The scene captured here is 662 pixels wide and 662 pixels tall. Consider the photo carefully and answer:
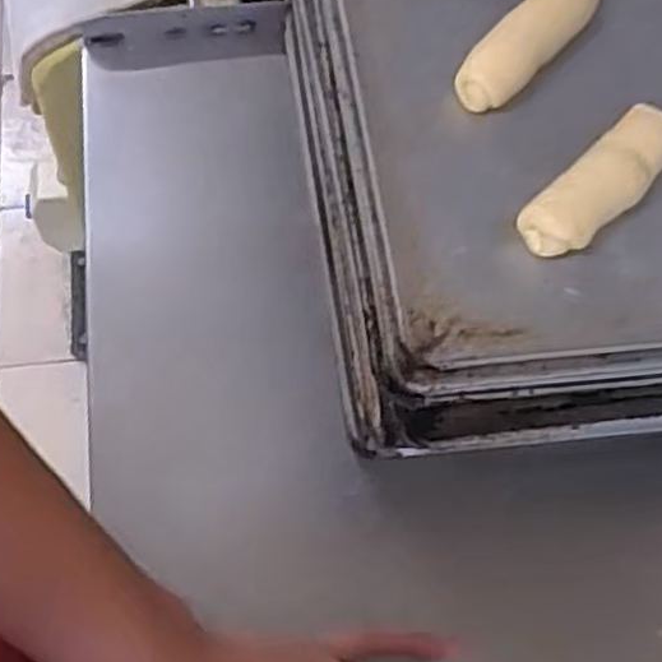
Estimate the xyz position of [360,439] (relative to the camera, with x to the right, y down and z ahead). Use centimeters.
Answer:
(1.5, 5.9, 50.1)

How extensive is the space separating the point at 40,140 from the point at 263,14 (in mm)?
1043

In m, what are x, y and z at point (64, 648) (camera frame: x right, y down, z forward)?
(-0.112, 0.134, 0.369)

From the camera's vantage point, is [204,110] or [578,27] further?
[204,110]

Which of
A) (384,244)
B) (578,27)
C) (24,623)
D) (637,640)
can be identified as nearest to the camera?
(24,623)

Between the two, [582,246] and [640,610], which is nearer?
[582,246]

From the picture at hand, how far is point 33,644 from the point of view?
0.36m

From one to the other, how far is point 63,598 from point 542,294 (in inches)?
9.42

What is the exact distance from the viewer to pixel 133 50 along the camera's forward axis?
2.132ft

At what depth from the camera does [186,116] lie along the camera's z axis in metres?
0.63

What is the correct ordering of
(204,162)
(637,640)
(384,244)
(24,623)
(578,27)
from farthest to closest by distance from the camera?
(204,162)
(637,640)
(578,27)
(384,244)
(24,623)

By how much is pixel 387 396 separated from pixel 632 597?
0.687 ft

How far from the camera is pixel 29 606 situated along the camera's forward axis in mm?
356

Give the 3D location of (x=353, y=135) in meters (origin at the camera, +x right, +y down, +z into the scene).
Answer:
(0.010, -0.092, 0.423)

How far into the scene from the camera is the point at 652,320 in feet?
1.29

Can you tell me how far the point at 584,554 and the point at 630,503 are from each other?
40mm

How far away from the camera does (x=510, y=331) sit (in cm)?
38.6

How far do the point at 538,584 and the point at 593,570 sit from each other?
0.03m

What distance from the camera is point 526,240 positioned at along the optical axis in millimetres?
401

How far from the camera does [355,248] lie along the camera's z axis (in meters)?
0.43

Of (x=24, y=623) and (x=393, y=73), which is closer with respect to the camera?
(x=24, y=623)

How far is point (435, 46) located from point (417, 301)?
145 mm

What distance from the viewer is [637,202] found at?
411 millimetres
